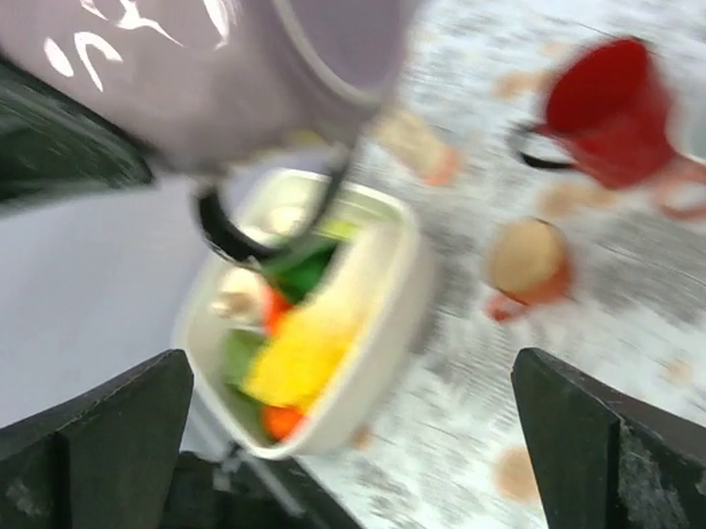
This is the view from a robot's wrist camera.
Operator: In the direction the gripper is pointing, how far off is the white dish at (x=391, y=338) (cm)?
Robot: ~21.6 cm
Operator: Horizontal alignment with the white dish at (x=391, y=338) requires moving which way, left or right?
Robot: Right
